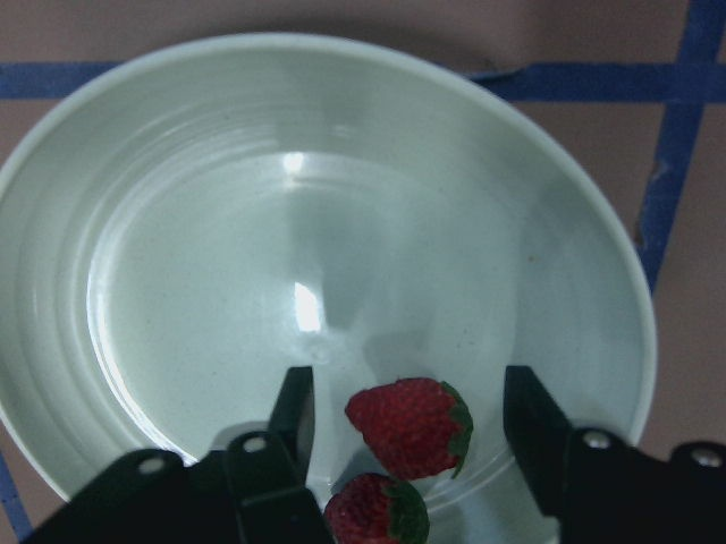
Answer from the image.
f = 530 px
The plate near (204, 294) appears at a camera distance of 168 millimetres.
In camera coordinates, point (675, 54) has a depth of 134 millimetres.
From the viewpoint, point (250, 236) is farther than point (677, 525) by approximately 62 millimetres.
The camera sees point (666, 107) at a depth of 140 millimetres.
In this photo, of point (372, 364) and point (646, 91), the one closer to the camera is point (646, 91).
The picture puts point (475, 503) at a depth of 190 millimetres.
